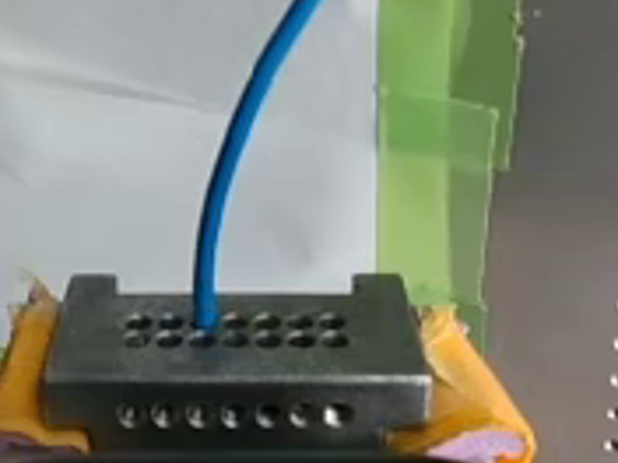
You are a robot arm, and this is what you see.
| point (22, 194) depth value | 19 in |
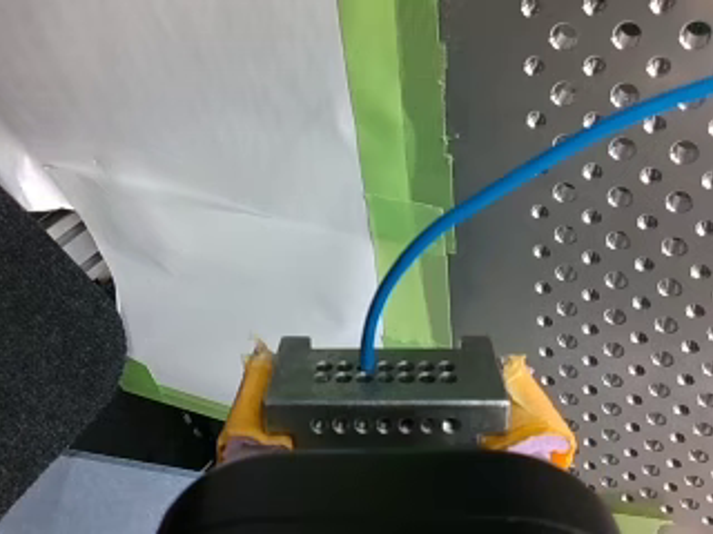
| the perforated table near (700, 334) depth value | 11 in |
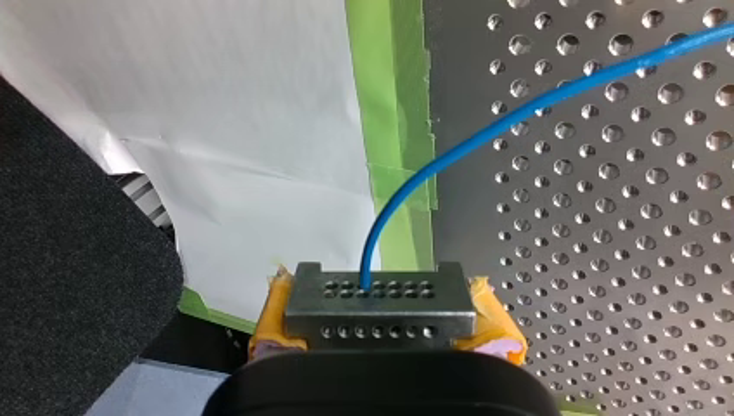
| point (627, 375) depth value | 13 in |
